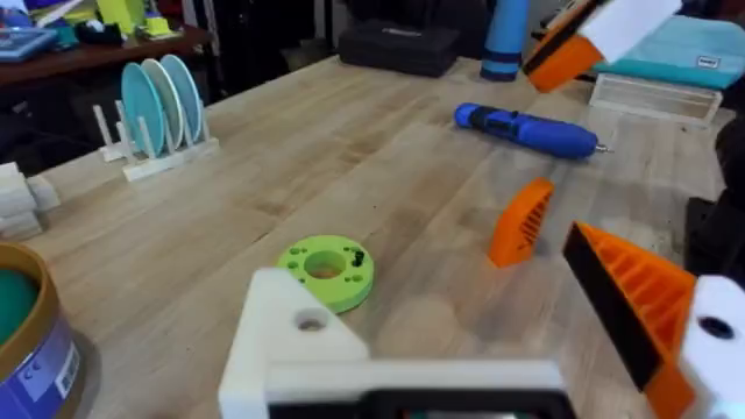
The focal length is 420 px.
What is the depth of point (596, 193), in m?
0.536
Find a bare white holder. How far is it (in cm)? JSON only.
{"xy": [146, 164], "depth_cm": 53.5}
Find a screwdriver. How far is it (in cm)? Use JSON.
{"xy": [560, 139], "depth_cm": 59.2}
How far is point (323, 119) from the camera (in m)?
0.694
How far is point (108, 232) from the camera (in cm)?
45.1
